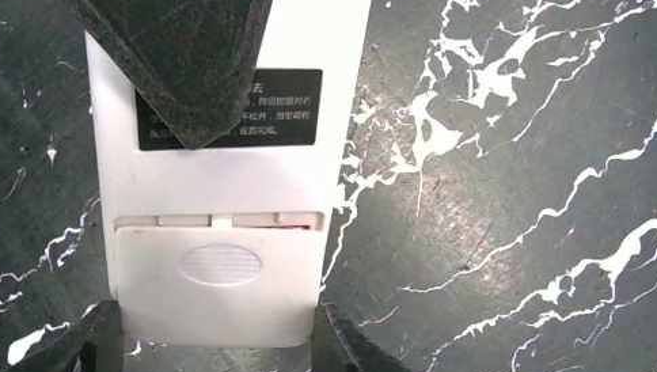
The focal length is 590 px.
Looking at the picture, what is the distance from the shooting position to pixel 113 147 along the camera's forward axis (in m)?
0.117

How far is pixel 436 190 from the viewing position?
0.273m

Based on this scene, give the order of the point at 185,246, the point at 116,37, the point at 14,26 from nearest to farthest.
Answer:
1. the point at 116,37
2. the point at 185,246
3. the point at 14,26

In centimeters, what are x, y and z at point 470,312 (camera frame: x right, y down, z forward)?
(6.5, 5.9, 27.8)

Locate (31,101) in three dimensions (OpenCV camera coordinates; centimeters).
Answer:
(-13.7, -4.0, 26.2)

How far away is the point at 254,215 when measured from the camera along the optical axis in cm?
13.2

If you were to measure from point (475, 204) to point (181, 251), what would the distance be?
174mm

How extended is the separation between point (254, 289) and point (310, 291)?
13 mm

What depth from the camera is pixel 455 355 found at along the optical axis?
28.0cm

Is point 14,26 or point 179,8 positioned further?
point 14,26

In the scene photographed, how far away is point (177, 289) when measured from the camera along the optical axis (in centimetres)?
13.5

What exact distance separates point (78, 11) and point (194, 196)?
0.049m

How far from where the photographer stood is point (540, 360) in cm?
28.2

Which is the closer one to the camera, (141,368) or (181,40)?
(181,40)

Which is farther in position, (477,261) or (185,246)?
(477,261)

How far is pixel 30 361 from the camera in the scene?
0.094m

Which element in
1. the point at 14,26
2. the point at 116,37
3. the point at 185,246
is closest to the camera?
the point at 116,37

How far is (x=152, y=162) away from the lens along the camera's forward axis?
121 mm

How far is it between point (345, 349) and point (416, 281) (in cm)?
17.6

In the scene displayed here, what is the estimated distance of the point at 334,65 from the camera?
0.389 feet

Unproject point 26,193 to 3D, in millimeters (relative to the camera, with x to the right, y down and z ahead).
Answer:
(-143, 3, 265)

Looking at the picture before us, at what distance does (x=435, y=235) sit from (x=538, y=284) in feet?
0.172

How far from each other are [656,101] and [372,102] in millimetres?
120
